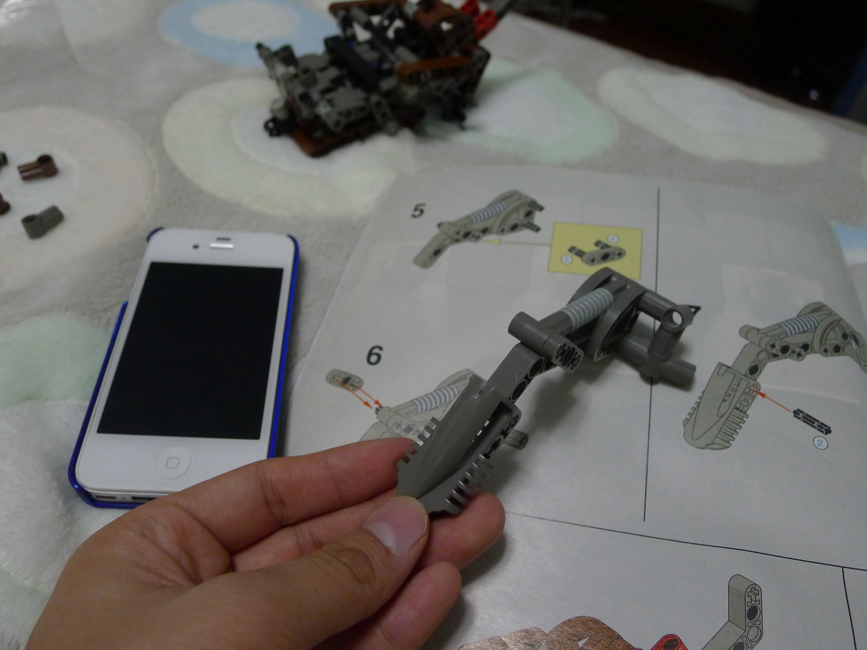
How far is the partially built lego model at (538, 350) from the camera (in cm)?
19.5
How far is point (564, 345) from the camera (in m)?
0.18
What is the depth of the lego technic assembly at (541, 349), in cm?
19.5
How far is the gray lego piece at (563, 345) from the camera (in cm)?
19.5
